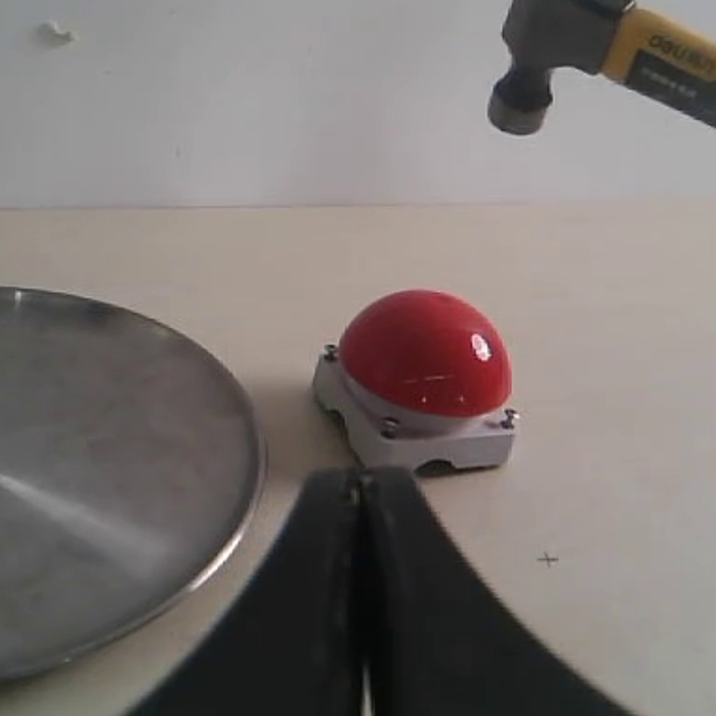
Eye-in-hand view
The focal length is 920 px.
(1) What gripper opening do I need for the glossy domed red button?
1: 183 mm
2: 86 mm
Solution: 2
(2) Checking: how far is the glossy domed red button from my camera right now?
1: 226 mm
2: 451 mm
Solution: 2
